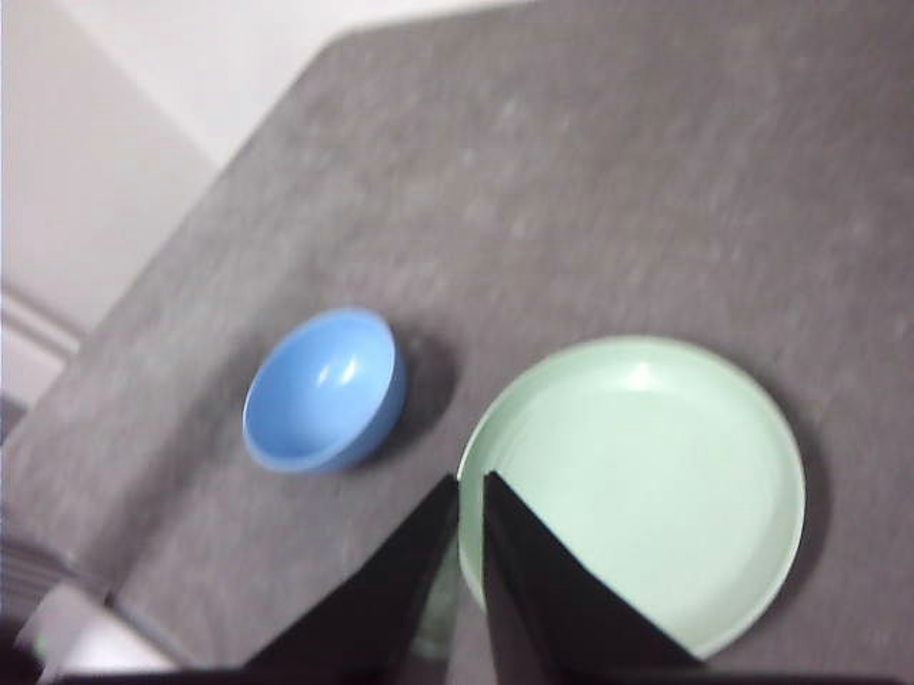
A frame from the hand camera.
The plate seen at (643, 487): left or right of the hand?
right
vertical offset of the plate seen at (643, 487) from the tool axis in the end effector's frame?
down by 14.6 cm
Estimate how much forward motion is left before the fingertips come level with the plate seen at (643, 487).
approx. 21.9 cm
